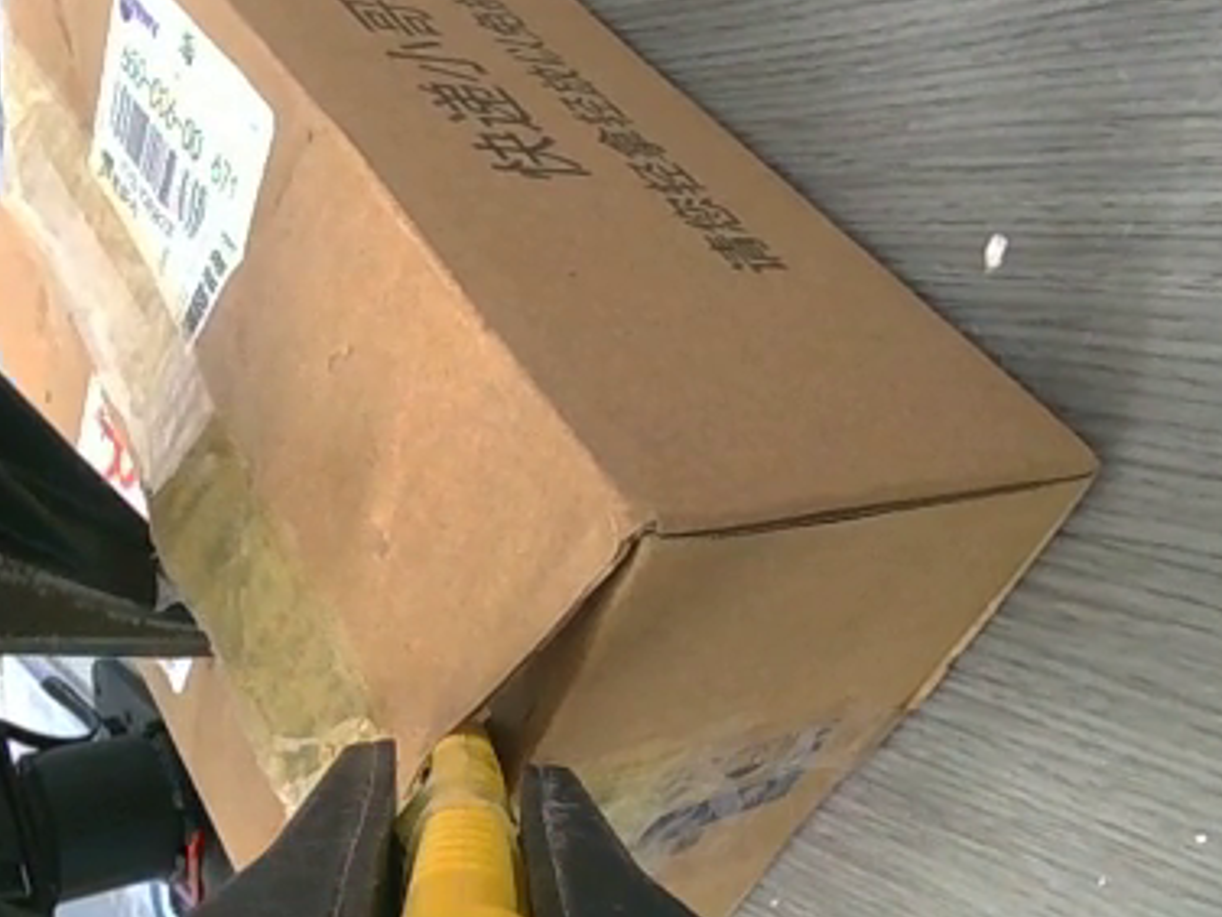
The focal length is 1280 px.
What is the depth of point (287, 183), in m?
0.187
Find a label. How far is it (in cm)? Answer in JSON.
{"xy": [186, 131], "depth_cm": 21.5}
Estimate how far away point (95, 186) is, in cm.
25.7
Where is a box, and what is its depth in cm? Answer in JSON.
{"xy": [518, 417], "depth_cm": 14.6}
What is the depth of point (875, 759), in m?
0.237
